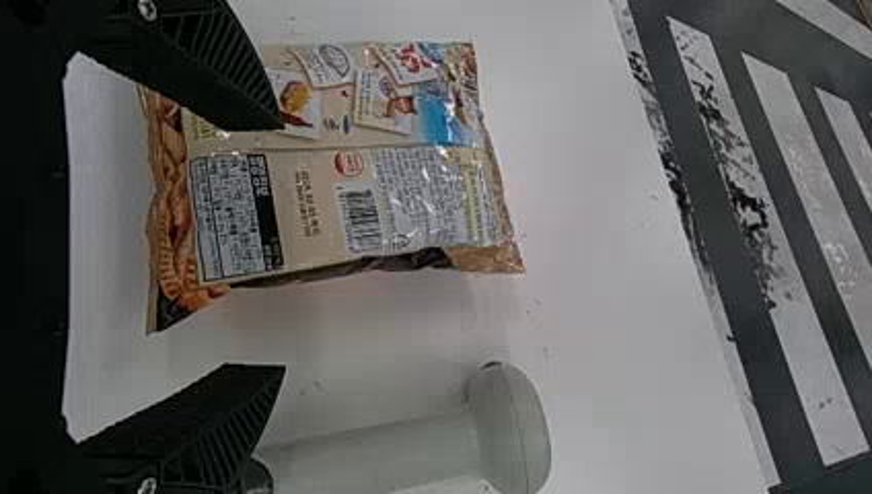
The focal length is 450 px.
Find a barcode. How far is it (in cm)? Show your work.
Pixel: (365, 237)
Opposite edges: (354, 184), (366, 251)
Size in pixels = √((366 - 354)² + (251 - 184)²) = 68 px
Real size ≈ 3.6 cm
Distance from the camera = focal length × real size / size in pixels = 450 × 3.6 / 68 = 23.8 cm
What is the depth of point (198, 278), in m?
0.199
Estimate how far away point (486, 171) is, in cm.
28.6
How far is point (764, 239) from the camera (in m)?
2.088
